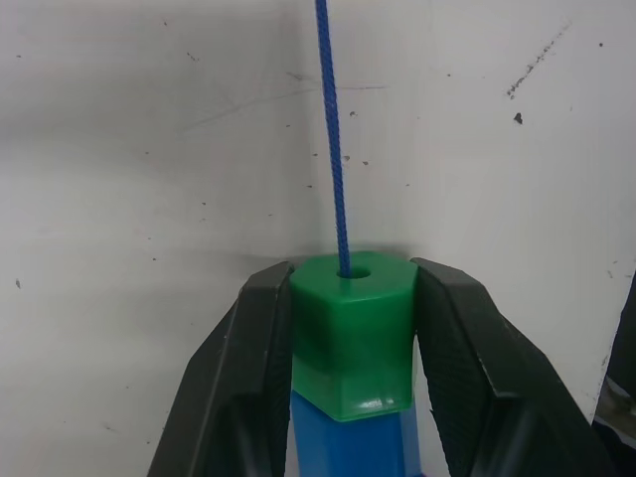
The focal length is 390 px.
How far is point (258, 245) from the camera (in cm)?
10.5
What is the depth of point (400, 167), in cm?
10.1
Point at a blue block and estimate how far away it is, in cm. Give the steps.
Location: (379, 446)
Edge pixels: (295, 434), (416, 434)
Size in the image = 416 - 295 = 121 px
Real size: about 3.1 cm
Depth = focal length * real size / size in the image = 390 * 3.1 / 121 = 10.0 cm
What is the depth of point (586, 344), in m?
0.118
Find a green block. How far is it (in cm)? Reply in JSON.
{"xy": [354, 332], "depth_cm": 8.1}
